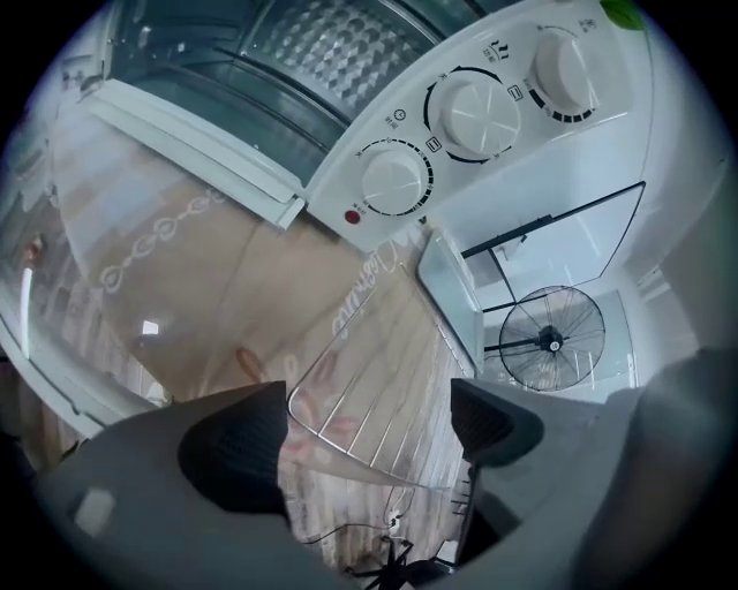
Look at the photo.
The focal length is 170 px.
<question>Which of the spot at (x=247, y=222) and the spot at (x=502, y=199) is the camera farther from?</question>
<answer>the spot at (x=502, y=199)</answer>
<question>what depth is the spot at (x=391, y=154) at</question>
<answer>3 inches</answer>
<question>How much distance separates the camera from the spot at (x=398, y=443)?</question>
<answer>6 inches</answer>
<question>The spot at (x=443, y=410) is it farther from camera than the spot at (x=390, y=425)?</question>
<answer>yes</answer>
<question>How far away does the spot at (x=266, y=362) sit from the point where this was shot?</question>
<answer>4 inches</answer>
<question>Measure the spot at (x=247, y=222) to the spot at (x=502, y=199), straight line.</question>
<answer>45 inches</answer>
